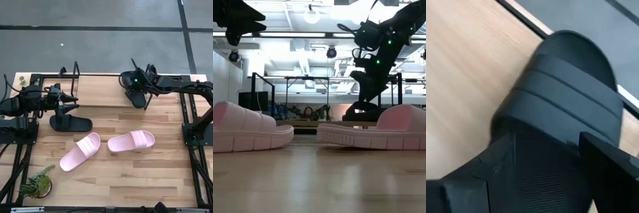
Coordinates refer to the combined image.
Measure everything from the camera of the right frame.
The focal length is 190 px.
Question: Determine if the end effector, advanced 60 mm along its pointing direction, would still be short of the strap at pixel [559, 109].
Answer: No.

